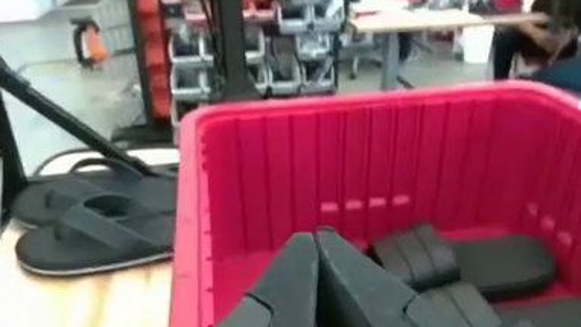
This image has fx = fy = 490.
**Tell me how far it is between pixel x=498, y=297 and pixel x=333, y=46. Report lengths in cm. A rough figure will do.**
It's about 204 cm.

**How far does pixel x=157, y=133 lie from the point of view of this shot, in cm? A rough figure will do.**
I'd say 294 cm.

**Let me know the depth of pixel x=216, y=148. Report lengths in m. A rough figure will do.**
About 0.57 m from the camera.

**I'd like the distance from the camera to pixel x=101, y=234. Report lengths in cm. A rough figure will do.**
I'd say 64 cm.

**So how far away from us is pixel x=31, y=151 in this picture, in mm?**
Pixel x=31, y=151 sits about 2973 mm away.

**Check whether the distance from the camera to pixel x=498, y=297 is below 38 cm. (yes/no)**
No

